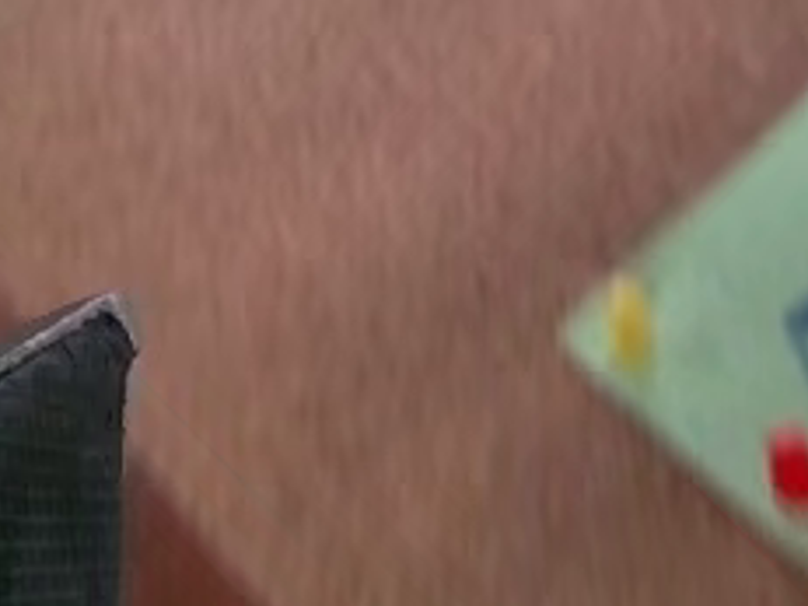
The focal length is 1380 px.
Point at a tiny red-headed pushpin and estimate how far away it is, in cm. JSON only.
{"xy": [792, 457], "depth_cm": 20.4}
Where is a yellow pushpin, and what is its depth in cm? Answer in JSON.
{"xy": [627, 310], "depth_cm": 22.1}
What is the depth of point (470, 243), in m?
0.232
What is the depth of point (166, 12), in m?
0.270
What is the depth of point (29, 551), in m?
0.083
